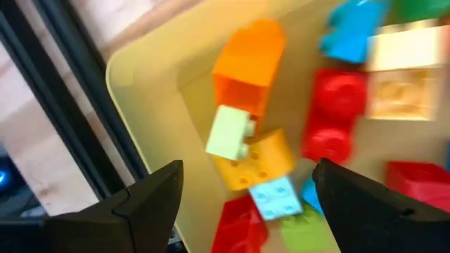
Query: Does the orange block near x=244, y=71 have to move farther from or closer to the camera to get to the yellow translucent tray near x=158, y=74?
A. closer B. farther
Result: B
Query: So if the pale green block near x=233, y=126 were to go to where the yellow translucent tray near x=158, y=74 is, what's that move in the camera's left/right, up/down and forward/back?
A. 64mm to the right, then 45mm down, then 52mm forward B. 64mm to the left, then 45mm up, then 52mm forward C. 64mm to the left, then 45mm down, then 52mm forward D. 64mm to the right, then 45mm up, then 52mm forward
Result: B
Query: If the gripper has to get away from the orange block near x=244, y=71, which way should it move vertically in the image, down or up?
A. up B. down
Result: B
